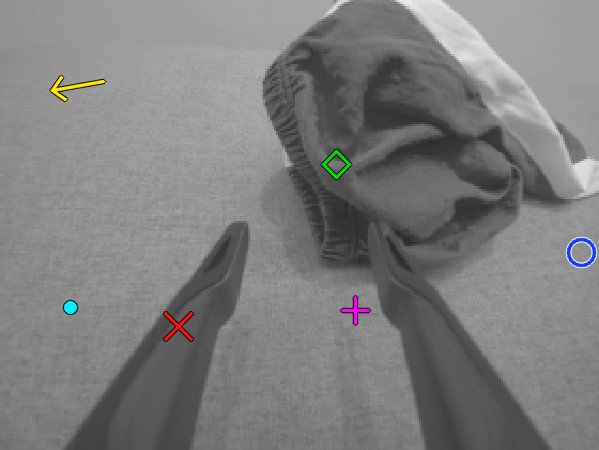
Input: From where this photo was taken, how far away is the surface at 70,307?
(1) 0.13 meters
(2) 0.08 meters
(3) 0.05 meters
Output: (1)
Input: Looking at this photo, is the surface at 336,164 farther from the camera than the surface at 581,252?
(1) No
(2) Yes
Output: (1)
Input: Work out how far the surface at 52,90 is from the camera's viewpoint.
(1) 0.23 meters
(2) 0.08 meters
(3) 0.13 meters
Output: (1)
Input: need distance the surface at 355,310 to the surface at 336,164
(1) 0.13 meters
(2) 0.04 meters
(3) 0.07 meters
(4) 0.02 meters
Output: (3)
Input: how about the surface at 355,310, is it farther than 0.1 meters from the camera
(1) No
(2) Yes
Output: (2)
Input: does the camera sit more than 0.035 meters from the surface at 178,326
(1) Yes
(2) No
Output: (1)
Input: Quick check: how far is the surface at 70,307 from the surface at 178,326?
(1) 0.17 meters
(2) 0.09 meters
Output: (2)
